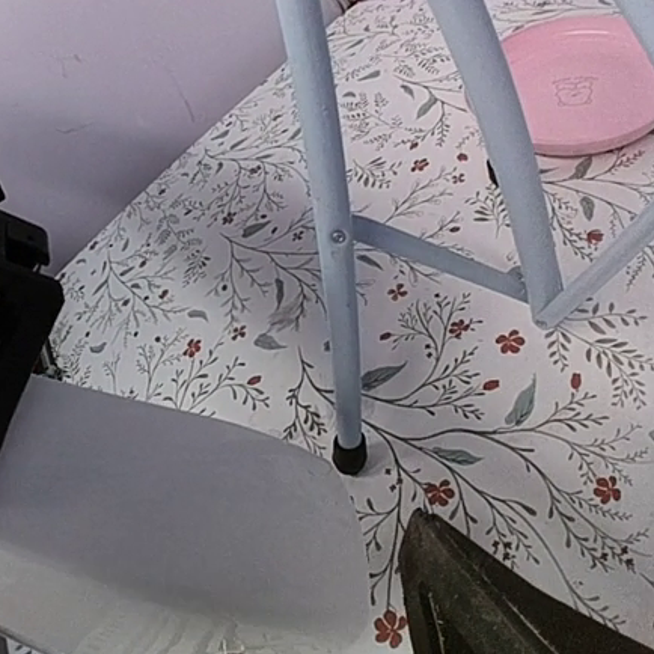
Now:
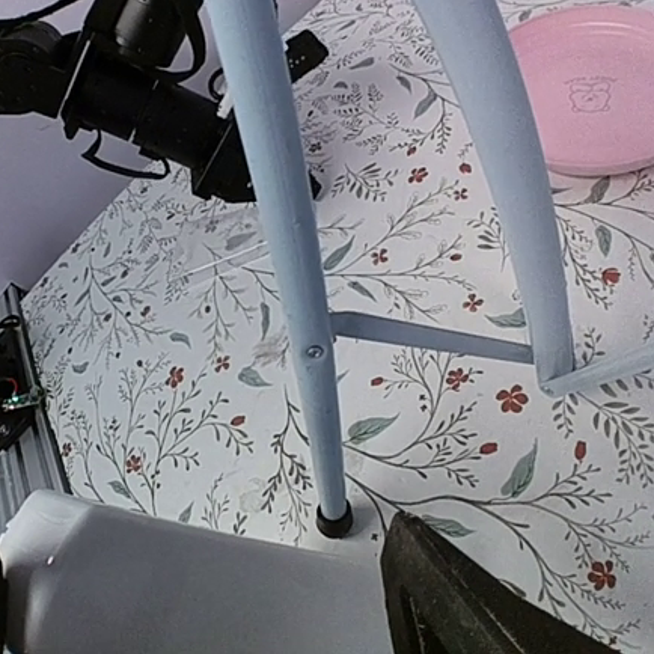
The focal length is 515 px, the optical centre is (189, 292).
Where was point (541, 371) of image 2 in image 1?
[534, 305]
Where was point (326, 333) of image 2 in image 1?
[348, 220]
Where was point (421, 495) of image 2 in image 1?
[430, 430]
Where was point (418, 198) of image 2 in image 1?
[420, 183]
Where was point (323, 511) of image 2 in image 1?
[339, 441]
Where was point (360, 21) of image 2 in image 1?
[368, 40]
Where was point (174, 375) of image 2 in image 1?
[191, 347]
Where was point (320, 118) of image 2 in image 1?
hidden
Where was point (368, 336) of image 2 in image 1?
[380, 244]
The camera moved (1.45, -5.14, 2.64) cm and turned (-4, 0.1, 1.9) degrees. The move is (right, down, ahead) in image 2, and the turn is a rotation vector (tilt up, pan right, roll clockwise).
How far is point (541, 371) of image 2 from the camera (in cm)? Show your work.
In image 1: (534, 305)
Lens distortion: too large to triangulate
Depth by eye ≈ 19.0 cm
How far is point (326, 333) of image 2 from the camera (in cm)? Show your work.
In image 1: (348, 220)
Lens distortion: small
With the camera's turn undone = (348, 220) rotated by (4, -0.1, -1.9) degrees = (346, 178)
Parallax in y = 178 − 333 = -155 px
Pixels from centre = 178 − 292 = -114 px
Depth = (focal length × move down − pixels from centre × move ahead) / parallax = (515 × (-5.14) − (-114) × 2.64) / (-155) = (-2647.1 − (-300.96)) / (-155) = -2346.14 / (-155) = 15.1 cm
